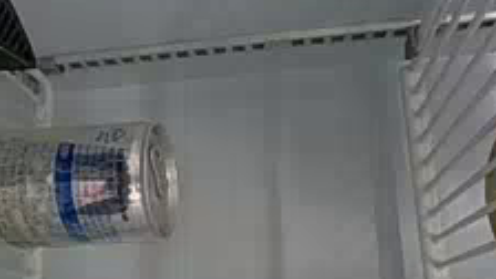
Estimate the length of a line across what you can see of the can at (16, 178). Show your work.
True span: about 5.0 cm
Edges: (13, 132), (21, 247)
Span in the image = sqrt((21 - 13)^2 + (247 - 132)^2) = 115 px
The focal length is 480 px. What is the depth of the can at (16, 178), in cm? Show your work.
Depth = focal length * true span / span in the image = 480 * 5.0 / 115 = 20.9 cm
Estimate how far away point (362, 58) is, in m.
0.357
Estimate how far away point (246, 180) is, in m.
0.370
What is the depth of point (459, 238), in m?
0.336
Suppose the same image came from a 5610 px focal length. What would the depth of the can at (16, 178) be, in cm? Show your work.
Depth = focal length * true span / span in the image = 5610 * 5.0 / 115 = 243.9 cm
